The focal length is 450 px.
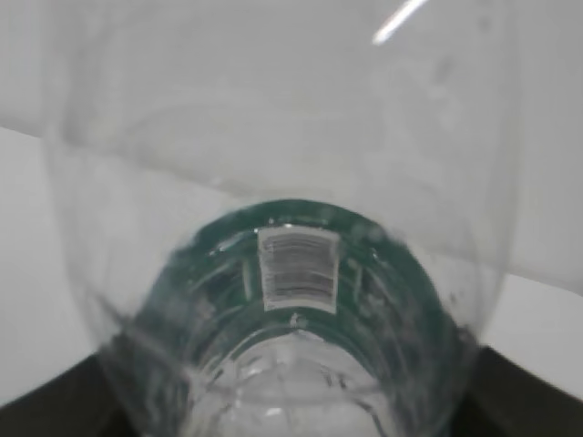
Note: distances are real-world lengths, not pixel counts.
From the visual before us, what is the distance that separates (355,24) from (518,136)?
17.7 centimetres

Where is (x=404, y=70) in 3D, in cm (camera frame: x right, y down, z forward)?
(9.6, -11.5, 39.1)

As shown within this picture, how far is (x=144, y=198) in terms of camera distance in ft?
1.25

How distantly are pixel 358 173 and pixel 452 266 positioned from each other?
12.6 cm

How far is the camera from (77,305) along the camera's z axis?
288 millimetres

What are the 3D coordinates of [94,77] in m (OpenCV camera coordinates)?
(-0.191, -0.119, 0.432)

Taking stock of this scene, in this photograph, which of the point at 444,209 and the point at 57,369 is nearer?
the point at 57,369

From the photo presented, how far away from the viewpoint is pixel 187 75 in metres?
0.42

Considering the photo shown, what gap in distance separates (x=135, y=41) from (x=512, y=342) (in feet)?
1.35

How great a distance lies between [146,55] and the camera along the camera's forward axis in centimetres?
41.7

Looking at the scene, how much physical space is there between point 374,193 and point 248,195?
12.0 cm

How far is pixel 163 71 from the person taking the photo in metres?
0.42

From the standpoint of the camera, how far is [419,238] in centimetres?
42.8

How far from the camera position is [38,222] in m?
0.35

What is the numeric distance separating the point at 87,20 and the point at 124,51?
0.04m

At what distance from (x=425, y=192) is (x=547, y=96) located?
128 mm

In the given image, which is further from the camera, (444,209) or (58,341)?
(444,209)

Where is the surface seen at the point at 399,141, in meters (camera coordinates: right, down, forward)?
(0.099, -0.057, 0.418)

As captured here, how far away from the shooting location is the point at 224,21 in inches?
15.45

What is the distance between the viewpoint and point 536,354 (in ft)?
1.15
